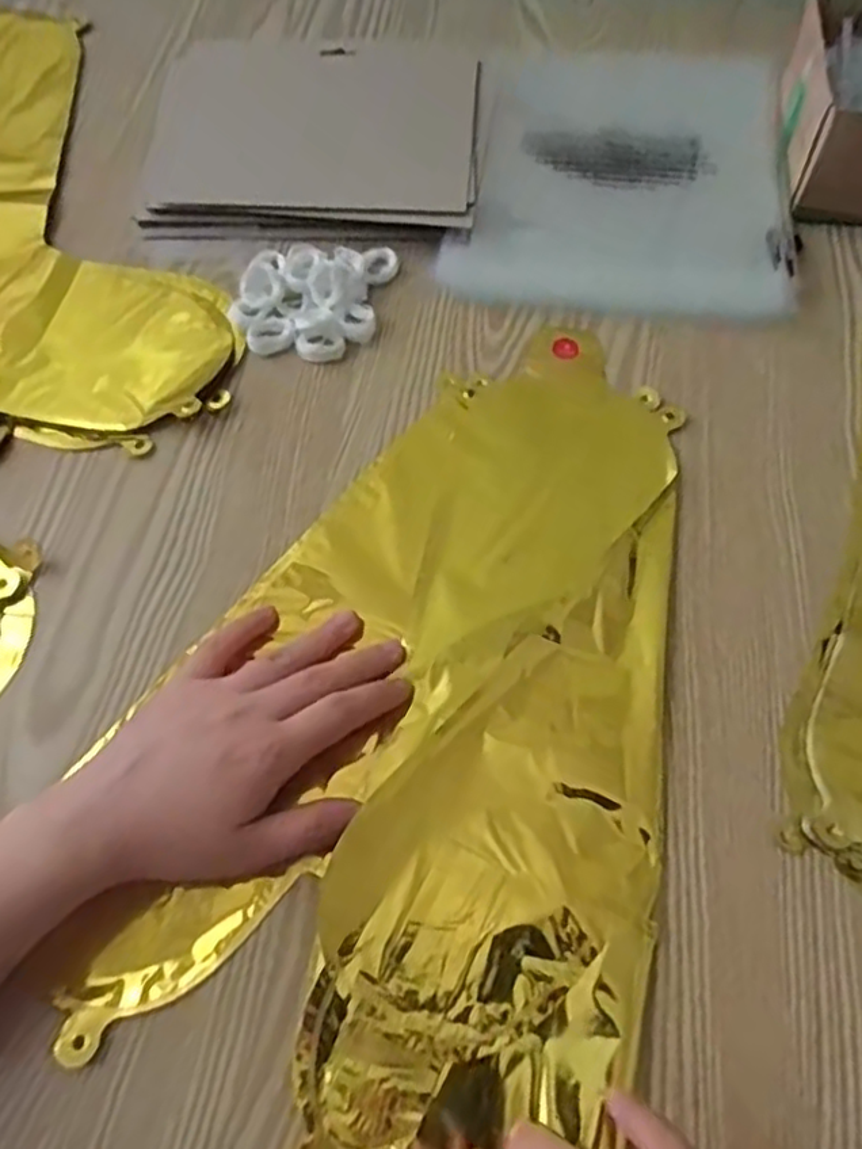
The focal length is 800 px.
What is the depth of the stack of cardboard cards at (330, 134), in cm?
54.5
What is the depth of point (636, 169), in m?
0.519
